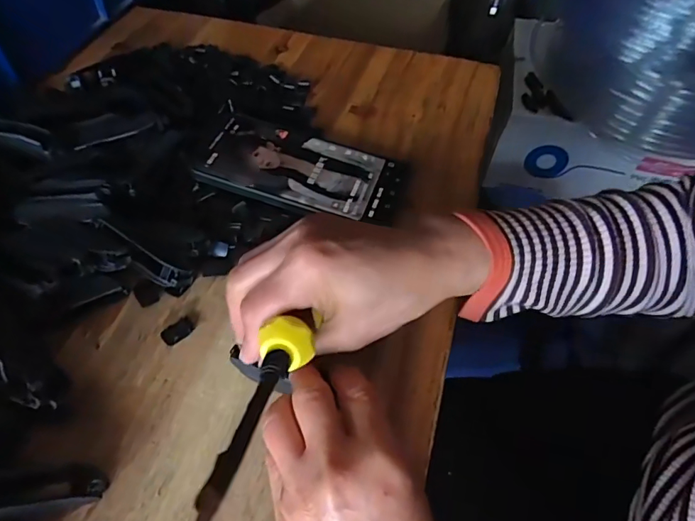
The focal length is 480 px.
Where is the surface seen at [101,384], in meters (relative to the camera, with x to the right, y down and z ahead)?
(-0.149, 0.075, 0.280)

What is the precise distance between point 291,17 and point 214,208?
82.7 cm

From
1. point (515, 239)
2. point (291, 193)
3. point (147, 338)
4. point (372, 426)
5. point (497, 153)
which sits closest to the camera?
point (372, 426)

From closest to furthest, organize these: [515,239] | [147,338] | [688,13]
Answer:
[515,239] → [147,338] → [688,13]

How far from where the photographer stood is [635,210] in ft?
0.994

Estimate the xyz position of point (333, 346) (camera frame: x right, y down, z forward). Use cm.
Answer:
(-0.8, 4.5, 25.1)

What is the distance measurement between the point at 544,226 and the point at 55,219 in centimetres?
31.4

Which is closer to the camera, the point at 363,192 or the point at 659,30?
the point at 363,192

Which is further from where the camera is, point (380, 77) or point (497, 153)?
point (497, 153)

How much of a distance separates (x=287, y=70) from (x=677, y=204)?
0.357 metres

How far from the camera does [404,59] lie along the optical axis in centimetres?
50.4

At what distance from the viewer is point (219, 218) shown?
0.355 meters

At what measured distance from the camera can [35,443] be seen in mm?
250

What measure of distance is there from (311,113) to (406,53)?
0.464 ft

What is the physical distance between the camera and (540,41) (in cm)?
99.2

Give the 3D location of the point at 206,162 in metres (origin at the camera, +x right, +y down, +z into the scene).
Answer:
(-0.111, -0.077, 0.368)

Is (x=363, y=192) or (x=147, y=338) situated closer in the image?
(x=147, y=338)

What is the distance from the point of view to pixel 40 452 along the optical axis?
0.248 m

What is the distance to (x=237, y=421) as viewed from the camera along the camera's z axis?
27.1 centimetres

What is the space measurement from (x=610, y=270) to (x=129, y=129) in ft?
1.163

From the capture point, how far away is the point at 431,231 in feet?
0.874

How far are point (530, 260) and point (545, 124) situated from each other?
69.6 cm

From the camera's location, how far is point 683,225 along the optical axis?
30.1 centimetres
